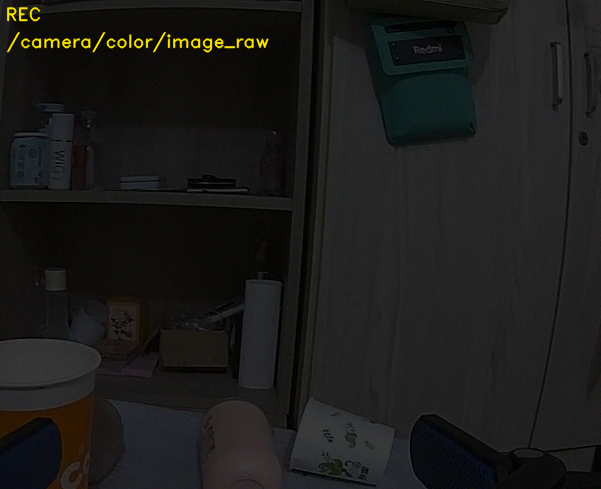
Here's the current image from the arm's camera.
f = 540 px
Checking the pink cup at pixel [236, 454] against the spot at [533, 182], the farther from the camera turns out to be the spot at [533, 182].
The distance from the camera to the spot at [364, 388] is 30.4 inches.
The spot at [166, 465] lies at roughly 17.1 inches from the camera.
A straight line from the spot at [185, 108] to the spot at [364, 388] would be 25.3 inches long.
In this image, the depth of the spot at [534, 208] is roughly 30.3 inches.
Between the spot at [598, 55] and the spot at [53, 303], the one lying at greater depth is the spot at [53, 303].
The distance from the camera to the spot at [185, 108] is 41.2 inches.
